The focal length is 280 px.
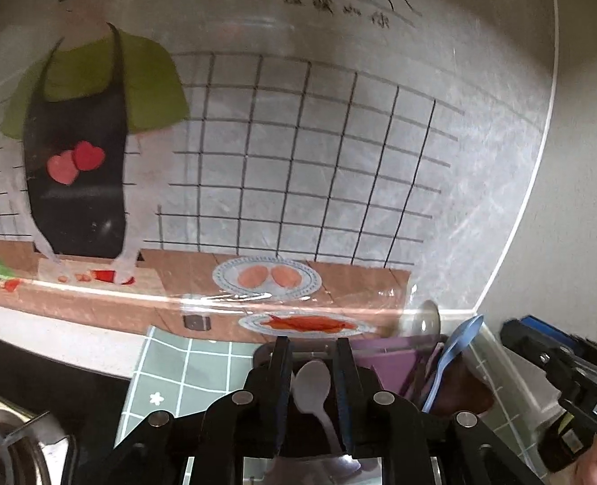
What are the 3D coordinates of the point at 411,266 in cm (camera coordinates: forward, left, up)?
(30.4, -13.3, -2.6)

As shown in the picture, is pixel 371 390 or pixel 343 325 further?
pixel 343 325

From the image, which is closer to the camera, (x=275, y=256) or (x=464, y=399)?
(x=464, y=399)

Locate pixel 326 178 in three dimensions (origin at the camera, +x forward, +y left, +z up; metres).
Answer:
(0.248, -0.025, 0.059)

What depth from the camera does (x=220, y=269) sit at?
28.1cm

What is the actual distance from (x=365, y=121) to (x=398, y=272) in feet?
0.572

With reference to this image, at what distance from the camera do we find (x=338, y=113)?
0.221 m

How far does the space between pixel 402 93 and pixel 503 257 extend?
10.48 inches

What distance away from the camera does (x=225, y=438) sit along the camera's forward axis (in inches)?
2.22

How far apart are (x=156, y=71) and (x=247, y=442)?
0.865ft

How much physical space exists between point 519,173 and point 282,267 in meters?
0.316

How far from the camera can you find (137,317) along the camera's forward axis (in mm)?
283

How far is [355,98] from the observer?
215 millimetres

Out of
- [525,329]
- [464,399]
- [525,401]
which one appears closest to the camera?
[525,329]

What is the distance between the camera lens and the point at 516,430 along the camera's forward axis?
19.1cm

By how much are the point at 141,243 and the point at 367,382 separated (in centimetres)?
26.1

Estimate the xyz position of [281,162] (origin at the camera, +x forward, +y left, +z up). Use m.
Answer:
(0.238, 0.016, 0.071)

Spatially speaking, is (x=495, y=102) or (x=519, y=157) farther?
(x=519, y=157)

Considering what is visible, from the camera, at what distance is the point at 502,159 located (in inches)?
9.74

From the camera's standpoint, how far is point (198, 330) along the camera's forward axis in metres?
0.298

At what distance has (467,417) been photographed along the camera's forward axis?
56mm

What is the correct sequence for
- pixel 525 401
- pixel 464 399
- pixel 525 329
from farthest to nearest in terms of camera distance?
pixel 525 401
pixel 464 399
pixel 525 329

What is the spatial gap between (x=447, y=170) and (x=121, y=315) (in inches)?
16.03
